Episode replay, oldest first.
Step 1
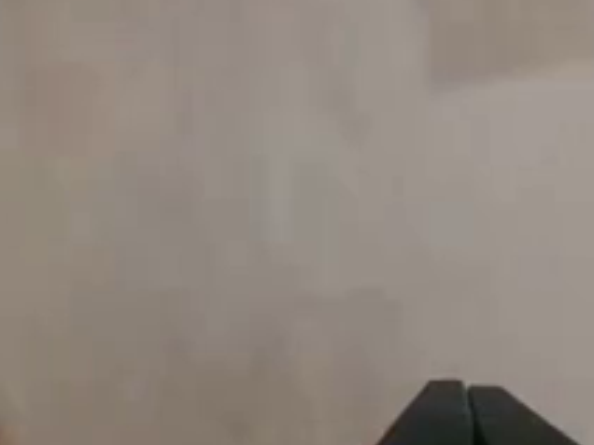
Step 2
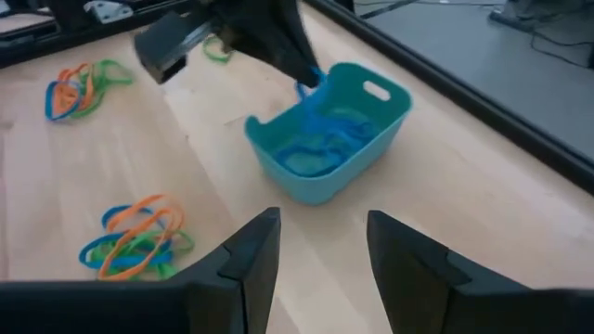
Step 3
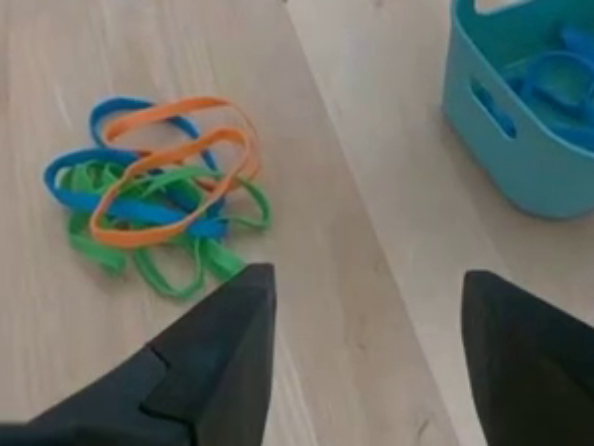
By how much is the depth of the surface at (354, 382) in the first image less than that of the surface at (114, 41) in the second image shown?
28.4 centimeters
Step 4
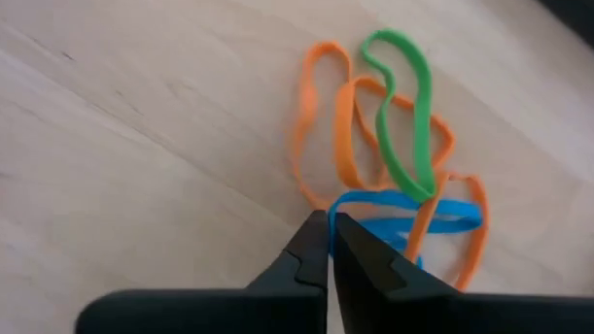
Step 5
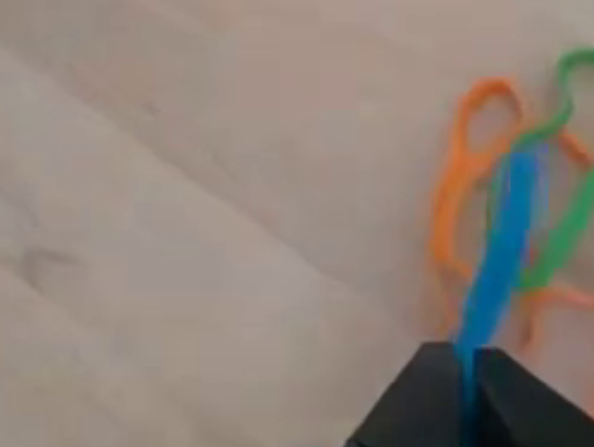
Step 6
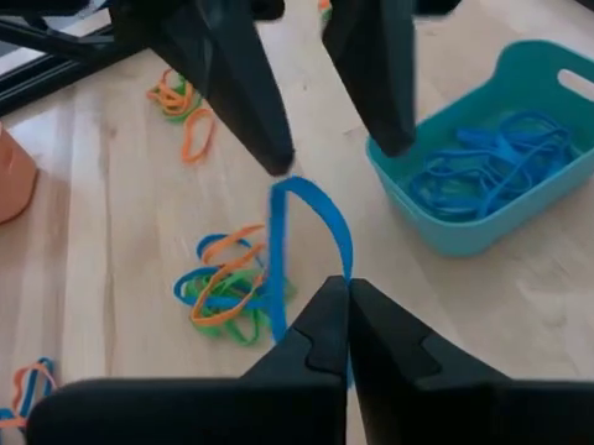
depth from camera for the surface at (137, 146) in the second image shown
~34.7 centimeters
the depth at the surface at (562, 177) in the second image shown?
~30.0 centimeters
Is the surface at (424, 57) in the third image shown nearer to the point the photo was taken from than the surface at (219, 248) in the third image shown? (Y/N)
N
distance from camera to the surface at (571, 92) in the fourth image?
~15.6 centimeters
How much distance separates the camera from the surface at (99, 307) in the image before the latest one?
~20.9 centimeters
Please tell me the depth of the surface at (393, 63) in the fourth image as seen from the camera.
~13.6 centimeters
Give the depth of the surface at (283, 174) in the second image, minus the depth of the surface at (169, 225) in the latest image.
-11.3 centimeters
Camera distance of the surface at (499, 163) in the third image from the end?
~14.5 centimeters
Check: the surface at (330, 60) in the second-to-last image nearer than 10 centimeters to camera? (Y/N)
N
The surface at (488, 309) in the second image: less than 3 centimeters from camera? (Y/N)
N
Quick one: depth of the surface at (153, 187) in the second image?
~31.1 centimeters
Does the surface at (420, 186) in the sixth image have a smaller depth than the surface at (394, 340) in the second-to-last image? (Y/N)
N
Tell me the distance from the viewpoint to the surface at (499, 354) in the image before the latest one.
~10.0 centimeters
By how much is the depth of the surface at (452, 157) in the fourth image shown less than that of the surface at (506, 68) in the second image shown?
164.0 centimeters
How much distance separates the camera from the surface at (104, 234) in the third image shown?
~23.9 centimeters
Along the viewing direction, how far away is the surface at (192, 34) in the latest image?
~11.7 centimeters
